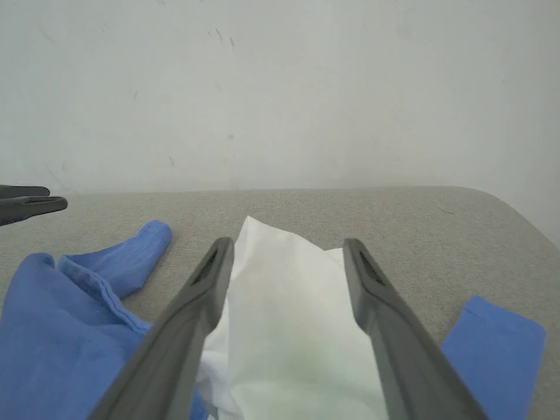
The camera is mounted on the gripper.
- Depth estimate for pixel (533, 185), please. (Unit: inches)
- around 22.5 inches
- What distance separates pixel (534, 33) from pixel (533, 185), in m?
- around 0.304 meters
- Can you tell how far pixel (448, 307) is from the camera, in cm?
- around 25.1 centimeters
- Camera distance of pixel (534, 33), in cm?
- around 41.7 centimeters
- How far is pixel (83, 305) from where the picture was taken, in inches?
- around 7.9 inches
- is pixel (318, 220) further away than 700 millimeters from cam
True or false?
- false
